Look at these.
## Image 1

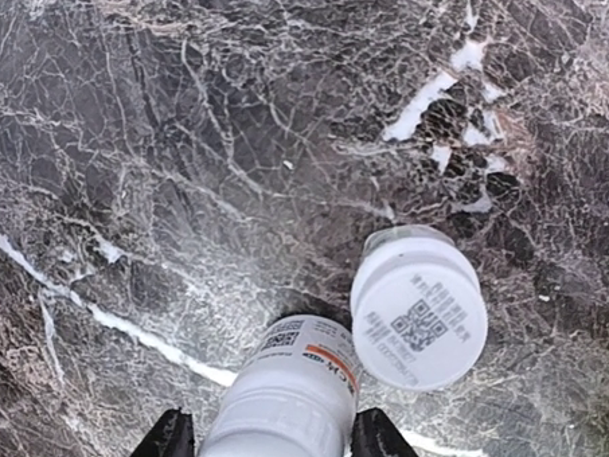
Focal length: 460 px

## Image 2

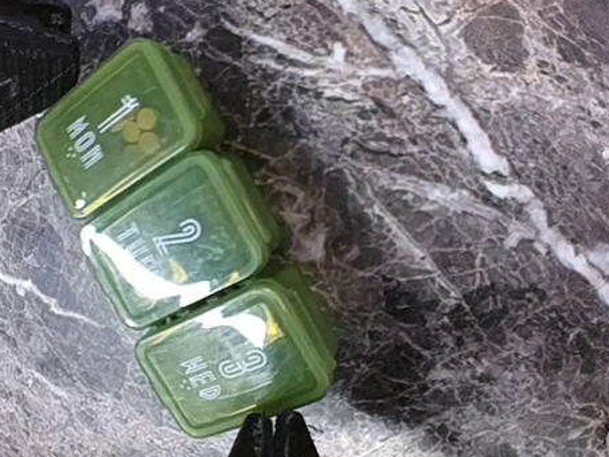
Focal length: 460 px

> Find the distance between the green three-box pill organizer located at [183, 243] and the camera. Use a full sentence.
Judging by eye, the green three-box pill organizer located at [183, 243] is 9.3 centimeters from the camera.
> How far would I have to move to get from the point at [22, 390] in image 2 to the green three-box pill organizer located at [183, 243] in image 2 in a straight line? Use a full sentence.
Measured in 3D, the distance from the point at [22, 390] in image 2 to the green three-box pill organizer located at [183, 243] in image 2 is 11.4 centimeters.
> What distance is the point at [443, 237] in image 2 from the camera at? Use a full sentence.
The distance between the camera and the point at [443, 237] in image 2 comes out to 10.5 centimeters.
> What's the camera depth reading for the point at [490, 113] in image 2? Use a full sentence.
Relative to the camera, the point at [490, 113] in image 2 sits at a depth of 9.9 centimeters.
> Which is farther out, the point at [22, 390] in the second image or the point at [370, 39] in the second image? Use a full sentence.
Of the point at [22, 390] in the second image and the point at [370, 39] in the second image, the one farther from the camera is the point at [22, 390] in the second image.
